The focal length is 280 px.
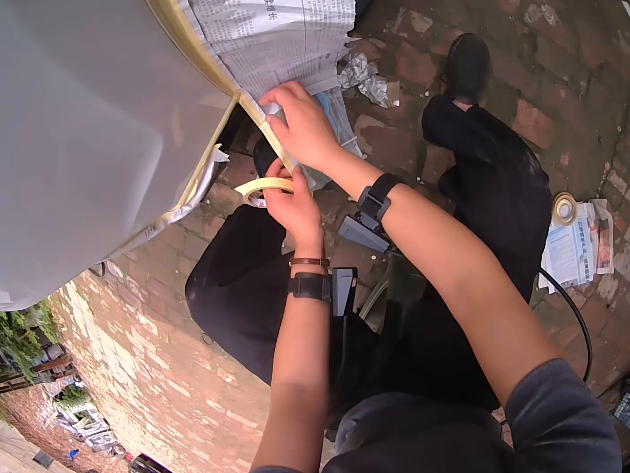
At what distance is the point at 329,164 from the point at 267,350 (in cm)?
28.1

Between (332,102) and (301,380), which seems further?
(332,102)

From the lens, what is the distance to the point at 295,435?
0.266 meters

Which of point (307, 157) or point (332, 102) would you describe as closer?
point (307, 157)

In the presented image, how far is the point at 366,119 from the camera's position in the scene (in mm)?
721

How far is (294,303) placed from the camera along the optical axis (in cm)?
38.1

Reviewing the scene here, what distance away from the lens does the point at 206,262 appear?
18.08 inches

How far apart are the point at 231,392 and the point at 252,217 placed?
131.8cm

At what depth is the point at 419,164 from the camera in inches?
28.62

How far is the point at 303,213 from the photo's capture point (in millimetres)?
402

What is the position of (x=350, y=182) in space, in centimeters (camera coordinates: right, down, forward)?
(4.4, -6.6, 33.5)

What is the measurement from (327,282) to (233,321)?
15.0cm

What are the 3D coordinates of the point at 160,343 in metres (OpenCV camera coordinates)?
(-0.988, 0.686, 1.486)

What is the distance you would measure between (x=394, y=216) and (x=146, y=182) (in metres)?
0.298

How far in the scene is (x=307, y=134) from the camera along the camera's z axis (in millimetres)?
337

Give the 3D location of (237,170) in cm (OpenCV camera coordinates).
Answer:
(-25.3, -21.6, 87.2)

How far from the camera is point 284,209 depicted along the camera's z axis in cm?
40.4

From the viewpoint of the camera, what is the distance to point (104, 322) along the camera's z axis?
70.36 inches

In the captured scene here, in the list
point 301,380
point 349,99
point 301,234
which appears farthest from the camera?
point 349,99

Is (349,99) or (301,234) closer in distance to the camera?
(301,234)

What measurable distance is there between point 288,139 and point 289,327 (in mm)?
256

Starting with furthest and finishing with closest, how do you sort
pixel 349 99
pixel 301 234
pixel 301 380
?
pixel 349 99, pixel 301 234, pixel 301 380

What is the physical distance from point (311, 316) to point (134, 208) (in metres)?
0.280
